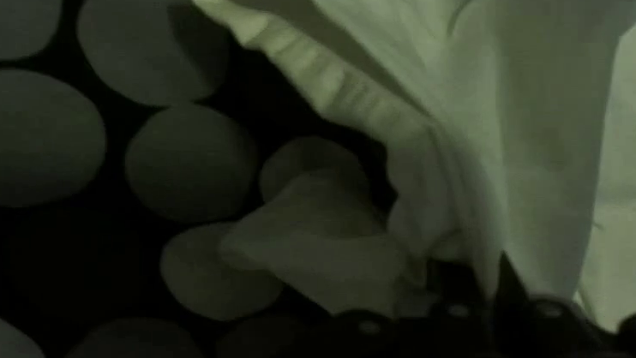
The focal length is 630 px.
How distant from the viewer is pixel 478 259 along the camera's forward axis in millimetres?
149

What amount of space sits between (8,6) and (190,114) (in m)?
0.074

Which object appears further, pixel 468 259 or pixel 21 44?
pixel 21 44

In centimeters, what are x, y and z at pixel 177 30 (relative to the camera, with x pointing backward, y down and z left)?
(-25.9, -5.9, 5.6)

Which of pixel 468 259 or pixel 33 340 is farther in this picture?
pixel 33 340

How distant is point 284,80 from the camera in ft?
0.906

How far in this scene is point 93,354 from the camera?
0.857ft

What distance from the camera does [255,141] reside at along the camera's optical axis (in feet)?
0.905

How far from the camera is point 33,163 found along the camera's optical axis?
24.7 centimetres

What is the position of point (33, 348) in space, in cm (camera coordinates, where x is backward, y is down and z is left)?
(-25.3, 6.8, 11.3)

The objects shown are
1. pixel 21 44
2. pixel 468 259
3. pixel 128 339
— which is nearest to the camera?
pixel 468 259

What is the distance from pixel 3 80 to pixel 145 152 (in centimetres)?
5.6

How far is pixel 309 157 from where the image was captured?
0.286 m

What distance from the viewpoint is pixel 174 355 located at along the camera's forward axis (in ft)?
0.897

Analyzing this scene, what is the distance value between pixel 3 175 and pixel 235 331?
0.372 feet

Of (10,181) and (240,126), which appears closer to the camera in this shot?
(10,181)

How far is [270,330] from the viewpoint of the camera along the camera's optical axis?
0.945 ft

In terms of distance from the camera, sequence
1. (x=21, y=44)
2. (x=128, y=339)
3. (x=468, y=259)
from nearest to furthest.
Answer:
(x=468, y=259) < (x=21, y=44) < (x=128, y=339)

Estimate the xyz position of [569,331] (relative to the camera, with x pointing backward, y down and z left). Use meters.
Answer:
(-0.117, 0.029, -0.048)

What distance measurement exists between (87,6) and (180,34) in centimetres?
3.5

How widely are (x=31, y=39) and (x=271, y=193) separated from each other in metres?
0.110

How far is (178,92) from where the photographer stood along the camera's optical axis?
0.859ft

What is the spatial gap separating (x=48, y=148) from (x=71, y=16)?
51 mm
